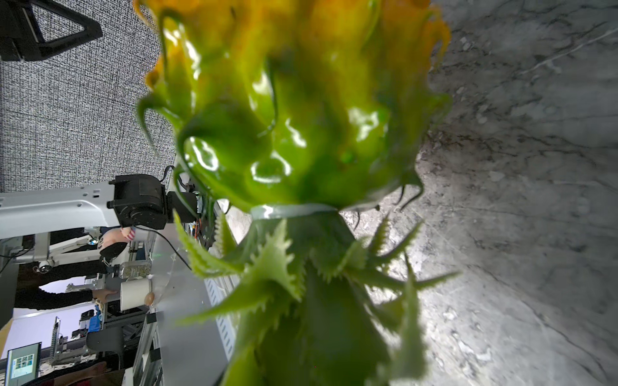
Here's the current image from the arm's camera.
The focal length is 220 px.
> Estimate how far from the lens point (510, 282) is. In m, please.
0.126
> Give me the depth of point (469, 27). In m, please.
0.152
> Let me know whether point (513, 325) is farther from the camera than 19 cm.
no
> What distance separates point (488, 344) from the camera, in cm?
13.0
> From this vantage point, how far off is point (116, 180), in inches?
15.3
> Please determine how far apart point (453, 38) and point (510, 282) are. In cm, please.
15.9
